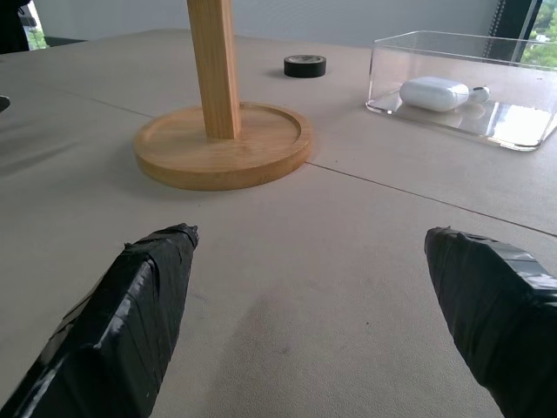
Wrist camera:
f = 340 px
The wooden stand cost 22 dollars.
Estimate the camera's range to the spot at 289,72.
Looks like 42.5 cm.

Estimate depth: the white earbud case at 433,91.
About 31.2 cm.

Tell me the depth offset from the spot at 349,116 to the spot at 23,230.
That's about -13.0 cm.

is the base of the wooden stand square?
No, the base is round.

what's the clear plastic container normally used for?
holding small items

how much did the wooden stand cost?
The wooden stand cost 22 dollars.

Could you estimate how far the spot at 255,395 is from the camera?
It's 10.7 cm away.

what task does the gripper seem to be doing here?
tabletop pick-and-place, most likely

